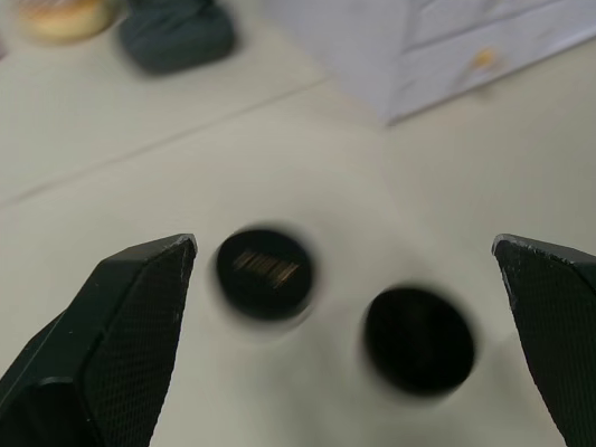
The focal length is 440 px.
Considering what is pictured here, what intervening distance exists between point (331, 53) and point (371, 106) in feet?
0.180

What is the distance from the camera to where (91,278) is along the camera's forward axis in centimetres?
7.2

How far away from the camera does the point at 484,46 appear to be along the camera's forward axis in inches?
11.77

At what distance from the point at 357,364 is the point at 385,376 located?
0.029 metres

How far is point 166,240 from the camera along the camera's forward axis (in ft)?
0.312

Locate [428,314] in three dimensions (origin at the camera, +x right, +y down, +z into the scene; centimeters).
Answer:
(5.9, 4.1, 19.8)

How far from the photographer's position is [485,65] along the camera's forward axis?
1.026ft

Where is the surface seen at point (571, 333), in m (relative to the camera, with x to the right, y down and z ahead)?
(0.046, 0.019, 0.073)

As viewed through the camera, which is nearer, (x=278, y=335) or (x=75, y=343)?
(x=75, y=343)

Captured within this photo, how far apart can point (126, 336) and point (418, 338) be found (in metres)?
0.150

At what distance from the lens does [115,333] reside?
0.210ft

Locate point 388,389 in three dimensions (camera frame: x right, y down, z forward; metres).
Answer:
(0.038, 0.069, 0.184)

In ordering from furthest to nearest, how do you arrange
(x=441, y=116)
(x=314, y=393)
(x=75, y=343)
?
(x=441, y=116) → (x=314, y=393) → (x=75, y=343)

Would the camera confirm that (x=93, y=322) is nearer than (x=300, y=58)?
Yes

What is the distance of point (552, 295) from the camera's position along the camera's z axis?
0.078 meters

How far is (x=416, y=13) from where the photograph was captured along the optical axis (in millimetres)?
249

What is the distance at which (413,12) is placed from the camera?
0.247 m

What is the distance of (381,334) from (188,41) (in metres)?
0.268

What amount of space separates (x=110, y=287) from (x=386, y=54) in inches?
9.87

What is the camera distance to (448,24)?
0.267 m

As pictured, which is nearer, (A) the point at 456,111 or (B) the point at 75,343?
(B) the point at 75,343

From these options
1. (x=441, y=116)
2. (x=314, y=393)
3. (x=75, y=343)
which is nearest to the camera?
(x=75, y=343)
